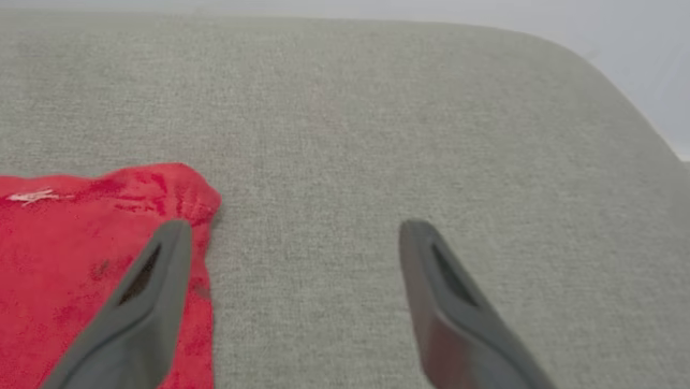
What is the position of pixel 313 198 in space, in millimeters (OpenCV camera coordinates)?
(-15, 2, 243)

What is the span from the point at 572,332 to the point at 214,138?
0.18 metres

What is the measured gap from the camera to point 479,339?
0.08 meters

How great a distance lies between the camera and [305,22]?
0.39 meters

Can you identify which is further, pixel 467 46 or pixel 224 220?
pixel 467 46

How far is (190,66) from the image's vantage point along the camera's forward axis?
312 mm

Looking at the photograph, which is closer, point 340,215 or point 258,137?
point 340,215

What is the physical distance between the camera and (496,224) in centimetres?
25.3

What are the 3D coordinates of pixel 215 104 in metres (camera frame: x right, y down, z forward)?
(-0.071, -0.049, 0.284)

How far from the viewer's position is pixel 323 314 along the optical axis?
0.662 ft

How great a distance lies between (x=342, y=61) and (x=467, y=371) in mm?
285

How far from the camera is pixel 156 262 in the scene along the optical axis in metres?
0.09

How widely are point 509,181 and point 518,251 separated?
1.88 inches

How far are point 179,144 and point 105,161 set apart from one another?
0.04 m

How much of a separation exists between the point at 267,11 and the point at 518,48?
0.928 ft

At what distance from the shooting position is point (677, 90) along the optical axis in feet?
2.38

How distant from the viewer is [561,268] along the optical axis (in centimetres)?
24.1

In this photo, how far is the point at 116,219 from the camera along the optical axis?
19.3cm

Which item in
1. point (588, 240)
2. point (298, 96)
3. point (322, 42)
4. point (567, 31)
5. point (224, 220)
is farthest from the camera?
point (567, 31)

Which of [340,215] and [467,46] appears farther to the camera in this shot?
[467,46]

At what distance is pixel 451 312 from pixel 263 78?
0.25m

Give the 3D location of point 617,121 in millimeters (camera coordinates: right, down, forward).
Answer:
(171, -46, 350)

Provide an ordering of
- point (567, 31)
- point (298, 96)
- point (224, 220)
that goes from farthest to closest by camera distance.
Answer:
point (567, 31) → point (298, 96) → point (224, 220)
